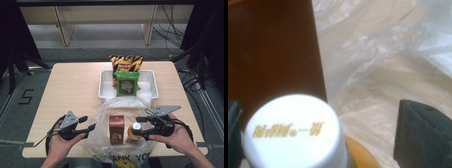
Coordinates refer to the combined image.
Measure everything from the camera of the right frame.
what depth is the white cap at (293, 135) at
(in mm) 82 mm
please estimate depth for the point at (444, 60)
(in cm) 28 cm
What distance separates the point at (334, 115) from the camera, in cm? 8 cm
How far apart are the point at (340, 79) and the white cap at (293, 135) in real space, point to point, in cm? 21 cm
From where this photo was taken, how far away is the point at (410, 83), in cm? 31 cm
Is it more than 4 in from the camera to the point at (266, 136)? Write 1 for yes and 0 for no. 0
